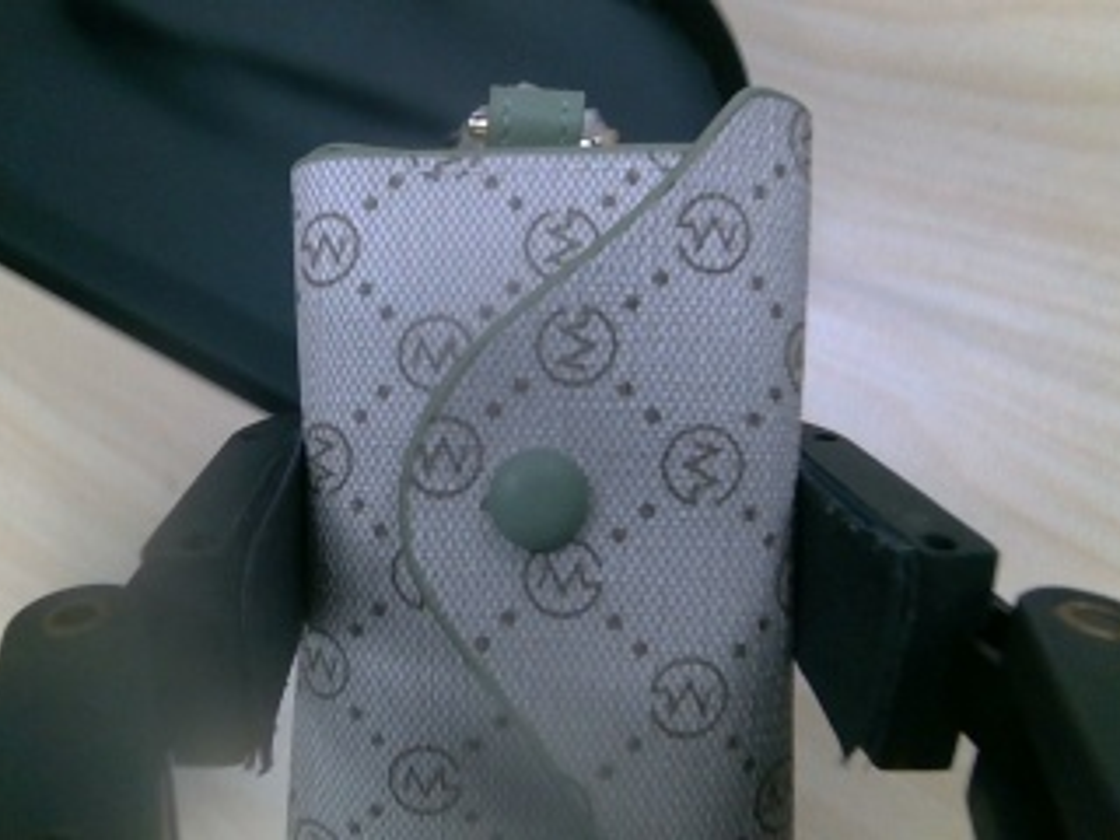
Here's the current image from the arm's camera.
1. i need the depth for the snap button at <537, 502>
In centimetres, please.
Around 7.8 cm.
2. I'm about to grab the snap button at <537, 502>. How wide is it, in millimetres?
I'd estimate 10 mm.
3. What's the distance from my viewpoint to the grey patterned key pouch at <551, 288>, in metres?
Approximately 0.078 m.
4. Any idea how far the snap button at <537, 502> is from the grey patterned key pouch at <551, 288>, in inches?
Estimated: 0.9 in.
